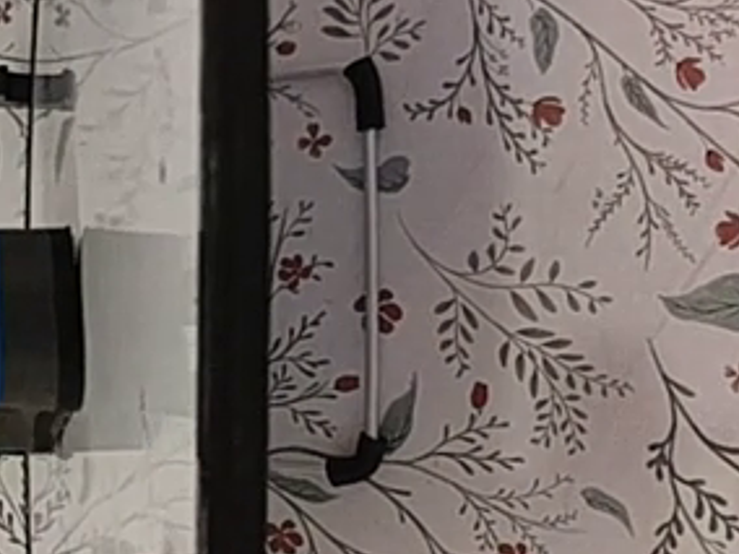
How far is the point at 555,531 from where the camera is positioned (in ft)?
1.014

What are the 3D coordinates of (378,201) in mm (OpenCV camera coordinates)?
(3, -27, 325)

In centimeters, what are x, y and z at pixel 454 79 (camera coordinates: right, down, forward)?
(3.2, -7.1, 31.7)

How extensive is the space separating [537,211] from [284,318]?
0.102 m

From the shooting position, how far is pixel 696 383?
29.6 cm

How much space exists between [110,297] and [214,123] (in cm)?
7.0

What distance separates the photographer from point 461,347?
31.8 cm

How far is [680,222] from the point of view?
0.297m

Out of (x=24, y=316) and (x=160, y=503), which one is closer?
(x=160, y=503)

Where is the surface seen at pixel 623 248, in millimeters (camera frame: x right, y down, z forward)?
(88, -8, 302)

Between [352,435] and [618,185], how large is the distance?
0.131 metres

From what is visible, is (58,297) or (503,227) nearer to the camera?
(58,297)

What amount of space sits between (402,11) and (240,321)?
0.874 feet

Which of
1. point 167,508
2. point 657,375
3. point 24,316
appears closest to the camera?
point 167,508

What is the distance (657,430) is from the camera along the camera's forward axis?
11.78 inches

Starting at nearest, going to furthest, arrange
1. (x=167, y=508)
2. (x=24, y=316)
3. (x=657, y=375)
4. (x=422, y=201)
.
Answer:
1. (x=167, y=508)
2. (x=24, y=316)
3. (x=657, y=375)
4. (x=422, y=201)

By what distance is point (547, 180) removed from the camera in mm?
308

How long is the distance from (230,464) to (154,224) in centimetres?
3.6

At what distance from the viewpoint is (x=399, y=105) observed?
0.322 meters

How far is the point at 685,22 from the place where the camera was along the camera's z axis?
294mm

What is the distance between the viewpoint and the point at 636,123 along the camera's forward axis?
300mm

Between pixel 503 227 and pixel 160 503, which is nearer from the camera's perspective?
pixel 160 503

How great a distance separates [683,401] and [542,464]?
54 millimetres
